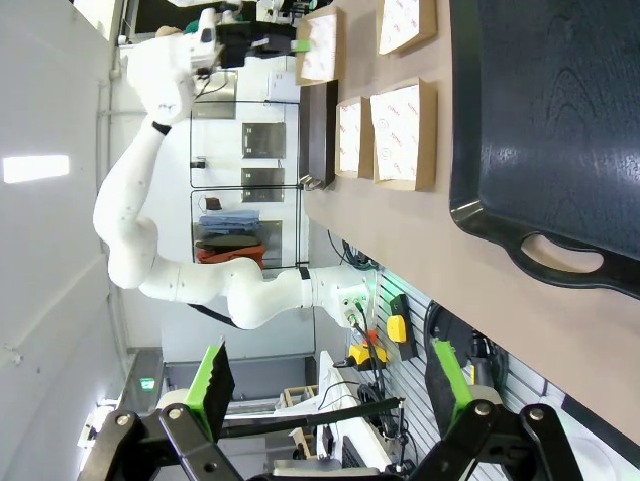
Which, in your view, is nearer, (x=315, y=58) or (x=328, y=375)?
(x=315, y=58)

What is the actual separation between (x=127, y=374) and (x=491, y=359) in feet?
15.82

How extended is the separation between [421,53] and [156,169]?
4.11 meters

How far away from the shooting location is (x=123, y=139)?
12.515 feet

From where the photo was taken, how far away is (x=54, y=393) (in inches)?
83.70

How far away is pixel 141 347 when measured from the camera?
4369mm

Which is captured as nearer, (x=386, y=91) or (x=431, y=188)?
(x=431, y=188)

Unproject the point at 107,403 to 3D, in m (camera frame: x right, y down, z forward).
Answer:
(-2.293, 1.736, 3.203)

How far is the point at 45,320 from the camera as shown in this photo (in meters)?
2.21

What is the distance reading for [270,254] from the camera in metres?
4.47

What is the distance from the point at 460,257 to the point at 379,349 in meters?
0.59

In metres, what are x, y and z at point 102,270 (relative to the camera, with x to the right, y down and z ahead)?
(-2.455, 0.323, 3.626)

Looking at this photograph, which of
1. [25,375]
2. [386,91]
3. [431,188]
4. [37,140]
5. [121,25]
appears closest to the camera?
[431,188]

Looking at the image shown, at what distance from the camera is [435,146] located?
43.1 centimetres

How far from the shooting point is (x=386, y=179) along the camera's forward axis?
1.793 ft

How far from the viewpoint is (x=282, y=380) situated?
186.76 inches

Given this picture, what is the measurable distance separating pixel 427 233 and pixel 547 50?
27.8 centimetres

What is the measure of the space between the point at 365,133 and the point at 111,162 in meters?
4.20

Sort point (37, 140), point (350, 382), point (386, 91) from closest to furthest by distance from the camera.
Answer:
point (386, 91), point (350, 382), point (37, 140)

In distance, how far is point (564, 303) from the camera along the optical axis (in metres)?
0.25

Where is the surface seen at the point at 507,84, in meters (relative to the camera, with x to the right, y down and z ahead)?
(0.176, -0.148, 0.293)

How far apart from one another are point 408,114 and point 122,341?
15.197ft

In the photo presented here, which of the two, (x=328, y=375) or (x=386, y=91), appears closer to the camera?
(x=386, y=91)
